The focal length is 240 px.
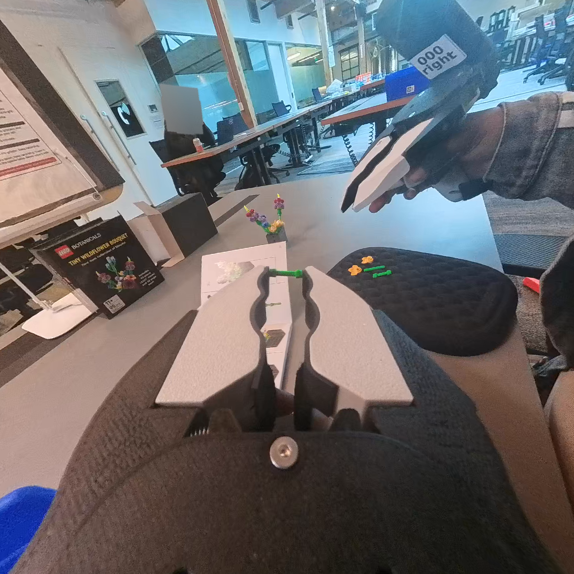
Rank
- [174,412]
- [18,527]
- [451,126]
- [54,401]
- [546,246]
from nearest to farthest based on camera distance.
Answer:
[174,412], [18,527], [451,126], [54,401], [546,246]

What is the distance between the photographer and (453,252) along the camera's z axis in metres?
0.307

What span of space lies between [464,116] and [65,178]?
580mm

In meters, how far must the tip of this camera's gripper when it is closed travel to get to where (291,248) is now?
0.295

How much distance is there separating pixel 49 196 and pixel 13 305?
1.703 metres

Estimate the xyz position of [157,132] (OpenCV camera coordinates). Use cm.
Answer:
(-254.2, -304.3, 474.5)

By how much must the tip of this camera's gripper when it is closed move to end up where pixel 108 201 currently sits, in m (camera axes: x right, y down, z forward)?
(-0.350, -0.158, 0.329)

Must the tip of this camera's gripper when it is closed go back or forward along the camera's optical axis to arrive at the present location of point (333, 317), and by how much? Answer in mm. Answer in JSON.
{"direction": "back", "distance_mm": 53}

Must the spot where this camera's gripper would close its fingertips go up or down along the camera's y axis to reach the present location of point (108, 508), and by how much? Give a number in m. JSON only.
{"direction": "down", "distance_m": 0.048}

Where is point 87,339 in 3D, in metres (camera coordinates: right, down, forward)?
(-0.304, 0.080, 0.366)

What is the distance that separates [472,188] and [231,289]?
0.278m

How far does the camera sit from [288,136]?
3.949 meters

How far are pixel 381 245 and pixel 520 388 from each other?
0.236m

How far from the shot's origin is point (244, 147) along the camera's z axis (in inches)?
107.72

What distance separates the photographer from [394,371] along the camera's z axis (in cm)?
7.0

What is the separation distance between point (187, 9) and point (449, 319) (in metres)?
6.798

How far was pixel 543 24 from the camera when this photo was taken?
4.028 metres

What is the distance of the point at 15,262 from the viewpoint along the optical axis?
1.482 m

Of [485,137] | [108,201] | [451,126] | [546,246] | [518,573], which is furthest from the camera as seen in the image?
[108,201]

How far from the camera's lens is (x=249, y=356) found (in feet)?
0.247

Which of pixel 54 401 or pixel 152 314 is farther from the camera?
pixel 152 314

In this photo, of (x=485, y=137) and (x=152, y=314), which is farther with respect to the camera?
(x=152, y=314)

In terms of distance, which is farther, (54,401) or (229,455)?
(54,401)

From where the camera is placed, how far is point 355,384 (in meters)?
0.067

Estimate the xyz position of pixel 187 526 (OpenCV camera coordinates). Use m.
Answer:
(-0.017, 0.040, 0.040)

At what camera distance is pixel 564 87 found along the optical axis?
11.353 ft

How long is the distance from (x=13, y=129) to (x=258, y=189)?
58.4cm
